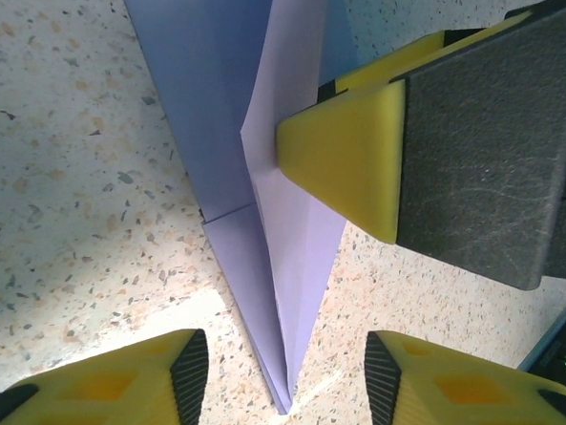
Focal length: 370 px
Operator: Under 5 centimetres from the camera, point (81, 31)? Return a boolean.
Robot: false
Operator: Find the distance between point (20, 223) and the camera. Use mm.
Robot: I'd estimate 103 millimetres.
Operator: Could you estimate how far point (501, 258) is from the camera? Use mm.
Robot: The camera is 79 millimetres from point (501, 258).
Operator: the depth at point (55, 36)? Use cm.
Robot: Depth: 10.3 centimetres.
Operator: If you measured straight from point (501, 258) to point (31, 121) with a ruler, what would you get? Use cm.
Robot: Around 12.4 centimetres, point to point.
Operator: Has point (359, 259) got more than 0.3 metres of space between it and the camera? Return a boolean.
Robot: false
